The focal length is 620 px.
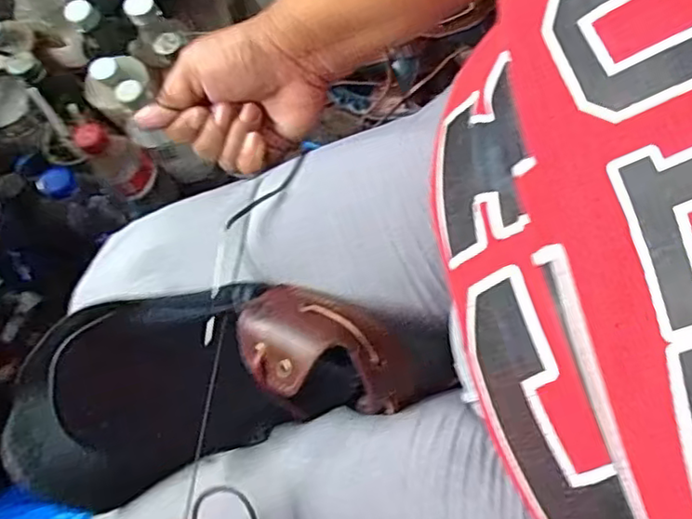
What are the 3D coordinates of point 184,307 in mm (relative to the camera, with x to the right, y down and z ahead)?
(-79, 23, 335)

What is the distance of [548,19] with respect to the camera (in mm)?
162

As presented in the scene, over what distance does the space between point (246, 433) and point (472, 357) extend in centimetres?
16.3

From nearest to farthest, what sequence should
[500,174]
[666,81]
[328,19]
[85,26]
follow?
[666,81] → [500,174] → [328,19] → [85,26]

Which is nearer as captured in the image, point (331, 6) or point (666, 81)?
point (666, 81)

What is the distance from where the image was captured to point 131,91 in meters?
0.699

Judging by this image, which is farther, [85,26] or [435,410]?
[85,26]

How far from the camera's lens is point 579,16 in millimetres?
152

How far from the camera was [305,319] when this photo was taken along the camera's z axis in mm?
327

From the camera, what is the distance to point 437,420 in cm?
33.1

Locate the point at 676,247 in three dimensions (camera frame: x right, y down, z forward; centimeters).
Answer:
(8.0, -0.2, 14.0)

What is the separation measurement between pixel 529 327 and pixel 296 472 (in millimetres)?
167

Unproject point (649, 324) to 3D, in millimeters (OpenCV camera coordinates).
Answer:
(75, 16, 145)

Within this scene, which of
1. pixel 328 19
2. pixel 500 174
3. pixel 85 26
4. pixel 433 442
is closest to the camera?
pixel 500 174

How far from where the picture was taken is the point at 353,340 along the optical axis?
0.316 meters

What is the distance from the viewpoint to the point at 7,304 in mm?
769

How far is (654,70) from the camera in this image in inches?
5.48

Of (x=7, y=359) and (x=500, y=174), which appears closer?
(x=500, y=174)

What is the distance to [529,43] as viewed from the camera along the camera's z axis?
17.1 cm

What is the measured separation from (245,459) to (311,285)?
0.095 metres

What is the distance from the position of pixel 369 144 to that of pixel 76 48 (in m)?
0.666

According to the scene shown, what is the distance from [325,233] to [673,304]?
0.230 m

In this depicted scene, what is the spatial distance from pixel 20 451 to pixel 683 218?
0.323 meters
